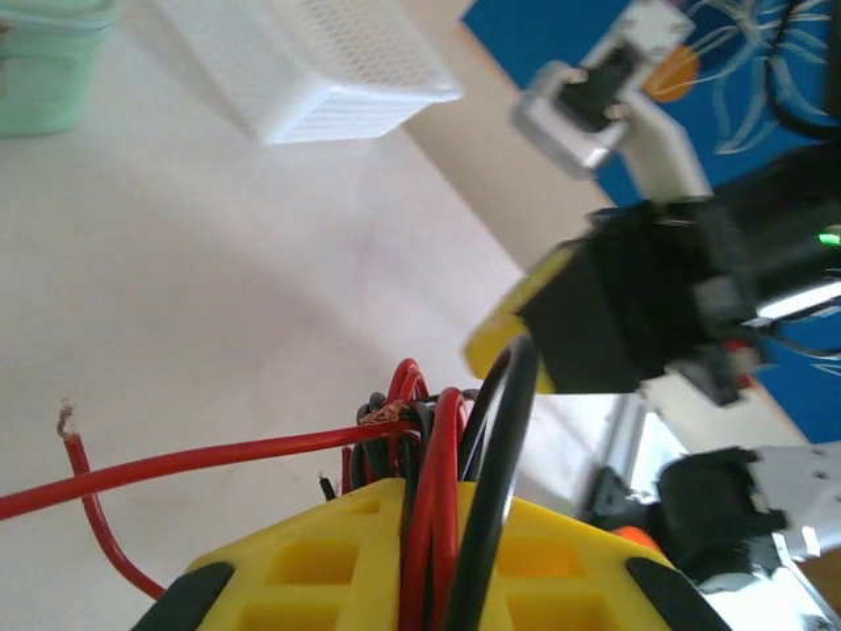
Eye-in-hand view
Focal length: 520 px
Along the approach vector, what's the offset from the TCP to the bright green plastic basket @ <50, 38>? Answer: 0.234 metres along the approach axis.
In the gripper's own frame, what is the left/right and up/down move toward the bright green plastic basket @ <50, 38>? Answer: Go 0.198 metres left and 0.086 metres up.
